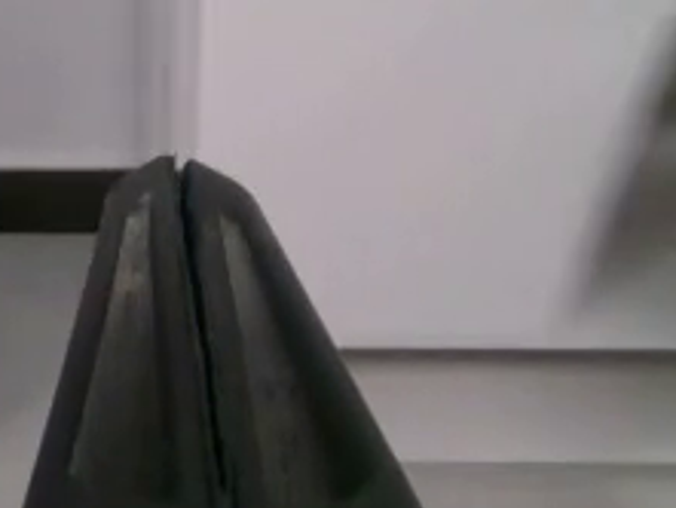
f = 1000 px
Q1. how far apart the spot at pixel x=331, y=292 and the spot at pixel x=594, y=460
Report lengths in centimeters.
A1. 28.5 cm

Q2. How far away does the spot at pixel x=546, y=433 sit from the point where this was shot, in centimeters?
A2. 82.9 cm

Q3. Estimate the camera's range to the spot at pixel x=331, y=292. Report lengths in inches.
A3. 26.5 in

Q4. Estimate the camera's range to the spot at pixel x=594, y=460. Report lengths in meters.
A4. 0.832 m

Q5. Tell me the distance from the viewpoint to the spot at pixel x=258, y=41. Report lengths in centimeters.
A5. 53.3 cm

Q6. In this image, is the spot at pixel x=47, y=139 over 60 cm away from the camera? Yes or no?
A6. yes

